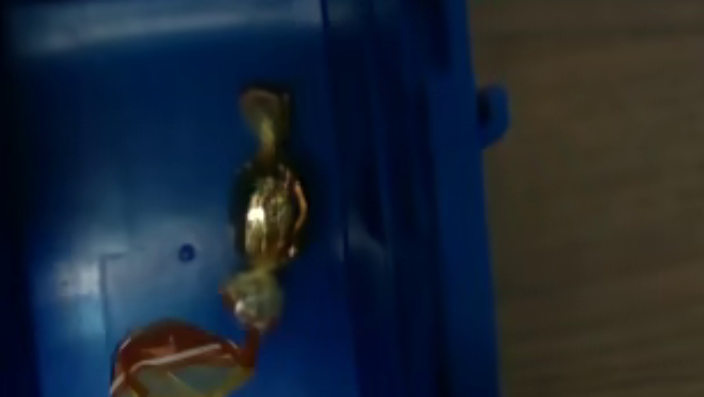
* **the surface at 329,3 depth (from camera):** 18.2 cm.
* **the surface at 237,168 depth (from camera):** 18.4 cm.
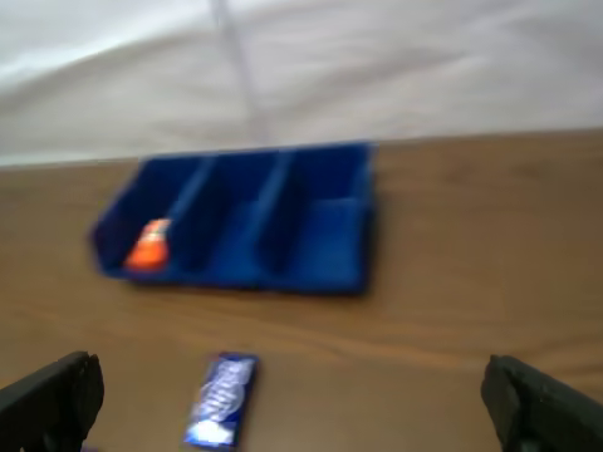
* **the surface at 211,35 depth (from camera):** 51.6 cm.
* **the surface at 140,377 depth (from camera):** 38.5 cm.
